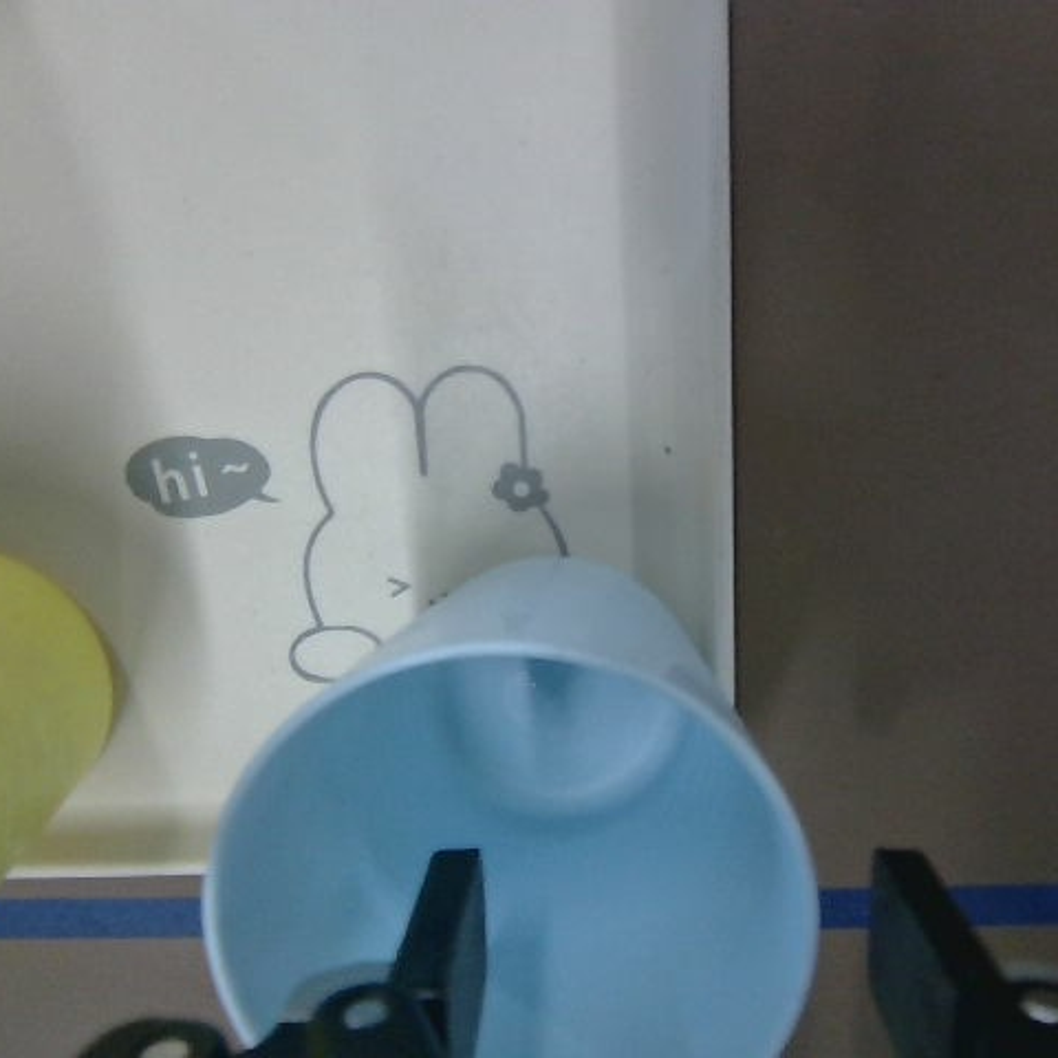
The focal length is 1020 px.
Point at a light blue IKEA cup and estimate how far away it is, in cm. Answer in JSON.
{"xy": [545, 726], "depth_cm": 21.1}
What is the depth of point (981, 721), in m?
0.214
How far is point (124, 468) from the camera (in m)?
0.202
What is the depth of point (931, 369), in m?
0.197
